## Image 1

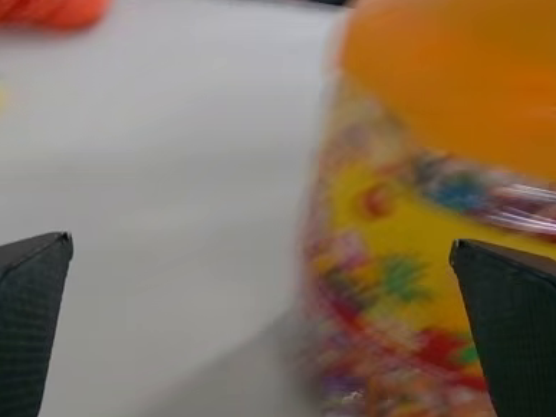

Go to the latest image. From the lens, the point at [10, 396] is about 3 inches away.
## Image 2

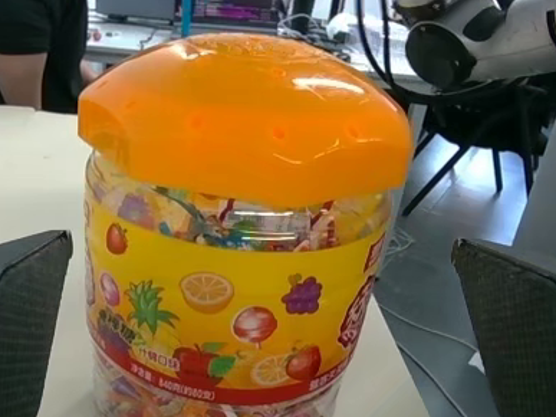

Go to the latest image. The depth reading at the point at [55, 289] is 4 inches.
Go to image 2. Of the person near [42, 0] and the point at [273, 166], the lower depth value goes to the point at [273, 166].
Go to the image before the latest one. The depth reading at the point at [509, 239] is 6 inches.
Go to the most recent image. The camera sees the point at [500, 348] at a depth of 4 inches.
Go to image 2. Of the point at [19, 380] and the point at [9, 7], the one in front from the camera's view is the point at [19, 380].
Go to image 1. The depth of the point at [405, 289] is 7 inches.
